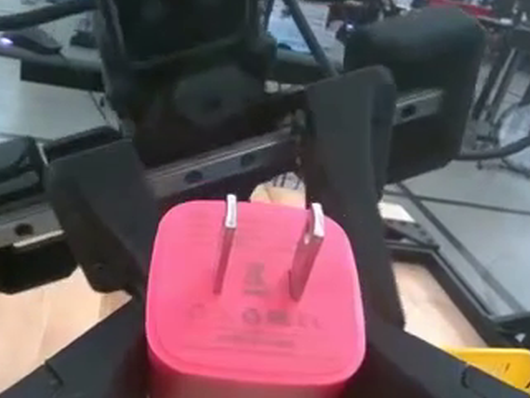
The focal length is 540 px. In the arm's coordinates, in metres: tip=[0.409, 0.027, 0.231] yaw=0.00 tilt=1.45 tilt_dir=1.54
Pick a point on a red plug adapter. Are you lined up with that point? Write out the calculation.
Red plug adapter: pixel (253, 316)
Going straight down, the gripper lands at: (239, 319)
Offset right in the picture ≈ -0.004 m
Offset up in the picture ≈ -0.020 m
Picture right, in the arm's axes = (cos(yaw), sin(yaw)) = (cos(0.00), sin(0.00)) = (1.000, 0.000)
Picture up, in the arm's axes = (-sin(yaw), cos(yaw)) = (0.000, 1.000)
Move = offset right * picture right + offset up * picture up = -0.004 * (1.000, 0.000) + (-0.020) * (0.000, 1.000) = (-0.004, -0.020) m
Goal = tip + move = (0.409, 0.027) + (-0.004, -0.020) = (0.405, 0.007) m
Length of the move = sqrt((-0.004)^2 + (-0.020)^2) = 0.02040 m
Lined up (within 0.02 m)? 0.02040 >= 0.02, so no
